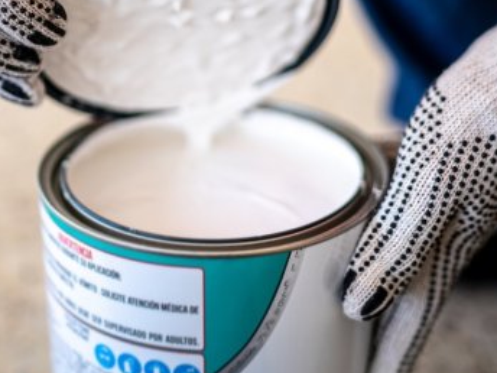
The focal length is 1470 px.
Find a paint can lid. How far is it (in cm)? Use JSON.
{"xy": [185, 6], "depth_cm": 79.1}
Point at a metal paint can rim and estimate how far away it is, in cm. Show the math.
Pixel: (228, 245)
Opposite edges: (46, 204), (379, 195)
Span in pixels = √((379 - 46)² + (204 - 195)²) = 333 px
True span ≈ 16.6 cm
Distance from the camera = focal length · true span / span in pixels = 1470 · 16.6 / 333 = 73.3 cm
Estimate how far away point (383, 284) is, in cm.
73.2
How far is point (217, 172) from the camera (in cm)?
85.5
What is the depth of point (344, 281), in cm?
73.8
